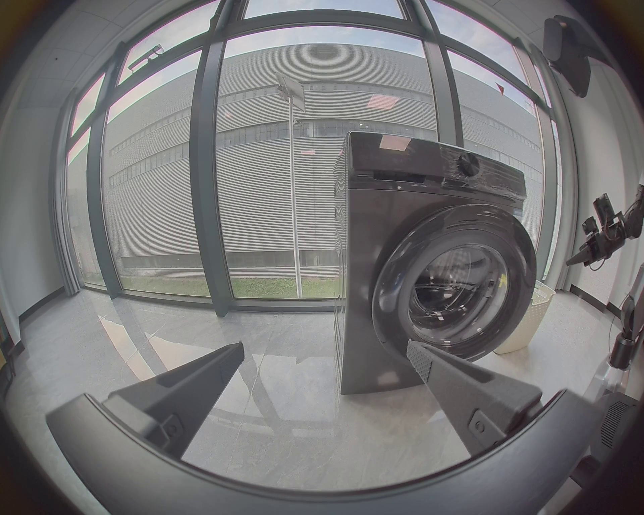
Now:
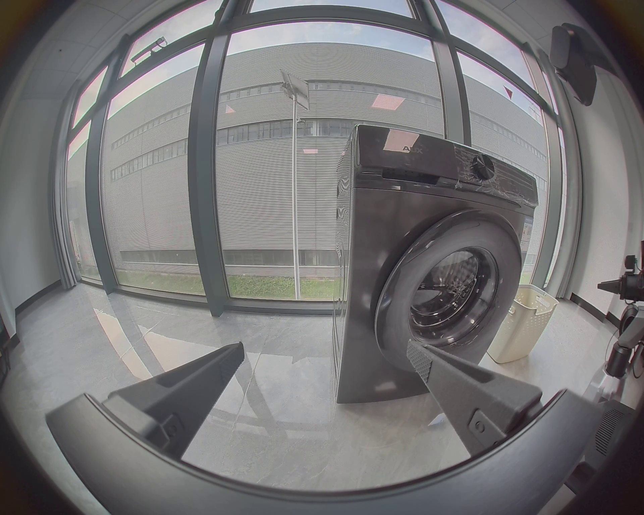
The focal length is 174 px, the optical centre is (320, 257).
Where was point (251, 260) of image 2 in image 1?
[254, 260]
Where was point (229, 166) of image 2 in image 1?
[229, 169]
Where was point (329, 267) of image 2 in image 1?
[330, 266]
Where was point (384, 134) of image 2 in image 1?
[374, 139]
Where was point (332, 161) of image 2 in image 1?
[329, 162]
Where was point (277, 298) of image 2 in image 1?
[280, 297]
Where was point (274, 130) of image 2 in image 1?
[271, 132]
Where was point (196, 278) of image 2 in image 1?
[197, 281]
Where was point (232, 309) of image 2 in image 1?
[237, 309]
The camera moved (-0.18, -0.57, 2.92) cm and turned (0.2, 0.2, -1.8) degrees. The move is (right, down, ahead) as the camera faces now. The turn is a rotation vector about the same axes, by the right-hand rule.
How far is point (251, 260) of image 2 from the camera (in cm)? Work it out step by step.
Same point in image 1: (254, 260)
Lens distortion: small
Without the rotation = (254, 260) rotated by (-0.2, -0.2, 1.8) degrees = (253, 259)
Shift in x = 253 - 251 = 2 px, too small to triangulate
Estimated depth ≈ 103.5 cm
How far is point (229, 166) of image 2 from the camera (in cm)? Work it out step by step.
Same point in image 1: (229, 169)
Lens distortion: too large to triangulate
Estimated depth ≈ 86.4 cm
